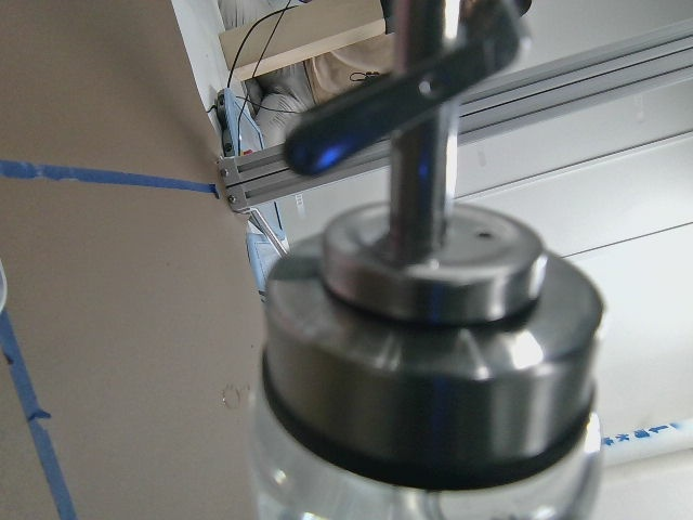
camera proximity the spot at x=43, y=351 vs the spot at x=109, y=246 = The spot at x=43, y=351
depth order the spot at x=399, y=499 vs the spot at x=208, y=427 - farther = The spot at x=208, y=427
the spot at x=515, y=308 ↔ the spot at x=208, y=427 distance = 32.9 centimeters
